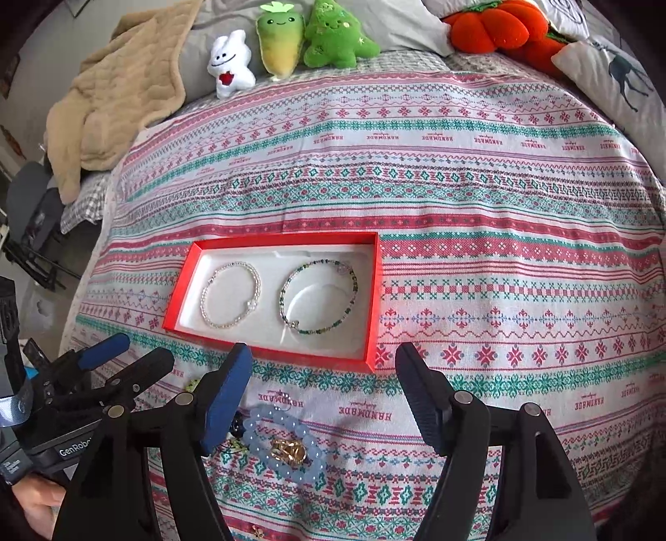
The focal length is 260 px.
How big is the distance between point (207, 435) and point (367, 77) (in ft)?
1.52

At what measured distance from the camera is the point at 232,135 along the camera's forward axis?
0.37 m

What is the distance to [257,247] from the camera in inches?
8.71

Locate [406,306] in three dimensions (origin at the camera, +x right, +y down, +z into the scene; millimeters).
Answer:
(67, 22, 207)

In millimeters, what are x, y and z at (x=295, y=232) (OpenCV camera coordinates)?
(-32, -51, 264)

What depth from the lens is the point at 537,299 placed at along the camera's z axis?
0.17 m

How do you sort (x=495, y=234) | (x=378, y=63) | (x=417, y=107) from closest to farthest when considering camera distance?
(x=495, y=234) < (x=417, y=107) < (x=378, y=63)

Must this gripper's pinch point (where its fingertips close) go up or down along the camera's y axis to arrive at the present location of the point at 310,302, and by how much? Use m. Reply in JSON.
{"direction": "up", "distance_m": 0.020}

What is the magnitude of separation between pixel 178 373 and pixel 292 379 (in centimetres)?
13.5

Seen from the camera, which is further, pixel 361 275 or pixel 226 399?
pixel 361 275

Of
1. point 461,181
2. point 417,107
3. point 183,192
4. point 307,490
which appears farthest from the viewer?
point 183,192

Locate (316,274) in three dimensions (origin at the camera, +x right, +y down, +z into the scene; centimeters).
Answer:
(-0.7, -0.5, 20.1)

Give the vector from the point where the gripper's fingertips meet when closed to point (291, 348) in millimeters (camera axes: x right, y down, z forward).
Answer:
(-26, 12, 51)

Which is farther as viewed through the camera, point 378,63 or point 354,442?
point 378,63

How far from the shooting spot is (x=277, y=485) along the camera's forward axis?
0.531ft

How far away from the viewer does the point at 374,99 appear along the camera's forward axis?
0.30 meters

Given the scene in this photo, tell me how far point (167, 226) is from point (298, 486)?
37.7 cm

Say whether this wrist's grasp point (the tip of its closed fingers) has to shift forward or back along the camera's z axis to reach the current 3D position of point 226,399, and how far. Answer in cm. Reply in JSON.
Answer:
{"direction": "back", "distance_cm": 4.7}

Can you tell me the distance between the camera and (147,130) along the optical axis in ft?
1.51

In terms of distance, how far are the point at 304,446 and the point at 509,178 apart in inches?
13.70

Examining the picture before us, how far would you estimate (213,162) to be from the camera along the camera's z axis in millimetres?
372

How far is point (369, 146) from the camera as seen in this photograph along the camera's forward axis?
28.5 centimetres

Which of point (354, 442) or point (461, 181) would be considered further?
point (461, 181)

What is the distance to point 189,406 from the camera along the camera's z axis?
6.8cm

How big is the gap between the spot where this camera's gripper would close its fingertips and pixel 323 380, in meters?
0.08

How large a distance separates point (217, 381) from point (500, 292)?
21.2 centimetres

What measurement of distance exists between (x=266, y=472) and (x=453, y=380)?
0.563ft
